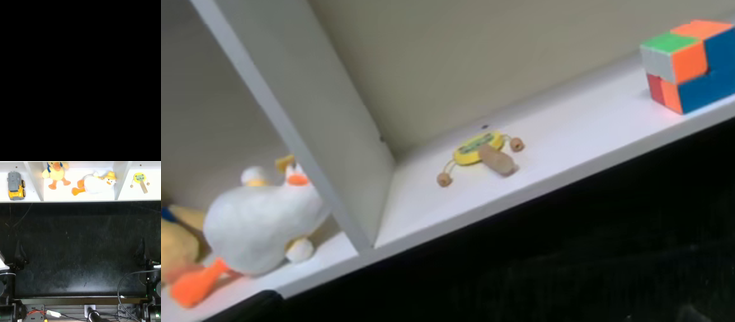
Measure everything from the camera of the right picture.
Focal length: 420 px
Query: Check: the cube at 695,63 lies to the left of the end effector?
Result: No
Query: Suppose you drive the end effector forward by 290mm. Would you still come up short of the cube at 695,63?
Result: No
